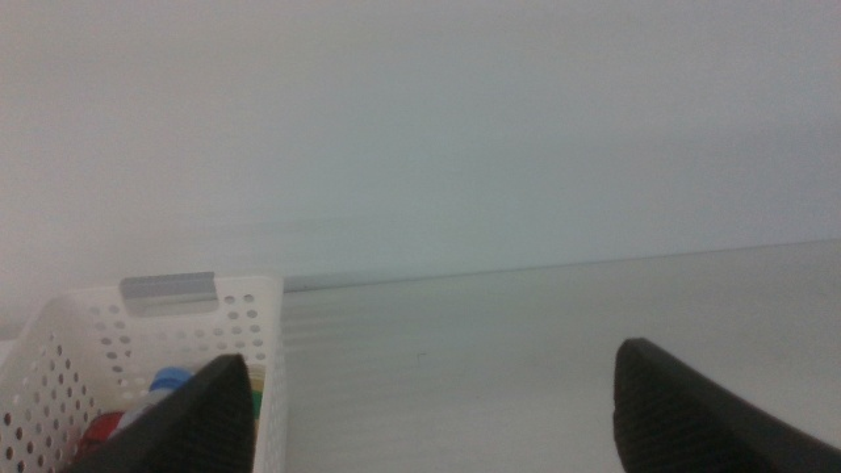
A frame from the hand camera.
Camera view: the dustbin at x=157, y=322 left or right of the gripper? Tell me briefly.
To center on the dustbin at x=157, y=322, the arm must translate left.
Compute the depth of the dustbin at x=157, y=322 in camera coordinates. Tell me briefly.
The dustbin at x=157, y=322 has a depth from the camera of 0.489 m.
